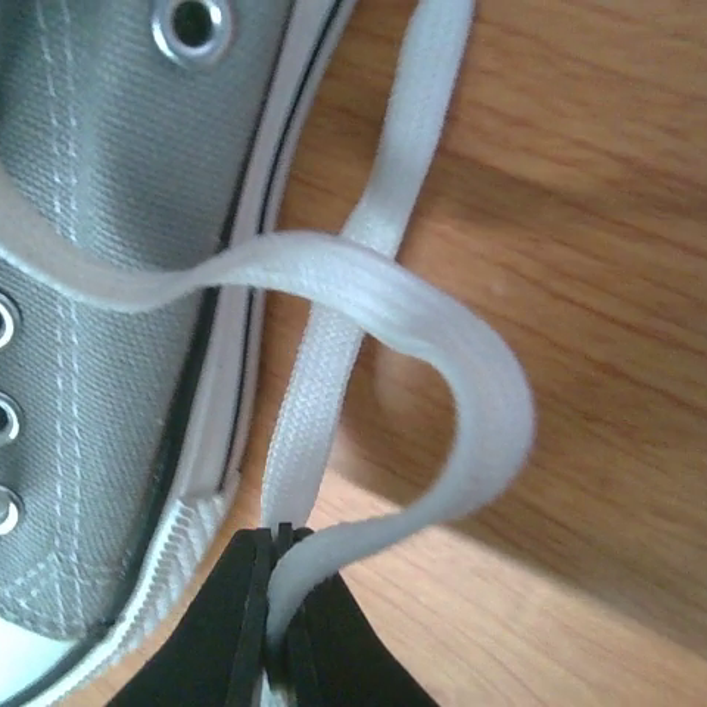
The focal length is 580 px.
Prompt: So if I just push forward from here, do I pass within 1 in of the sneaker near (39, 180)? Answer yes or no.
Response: no

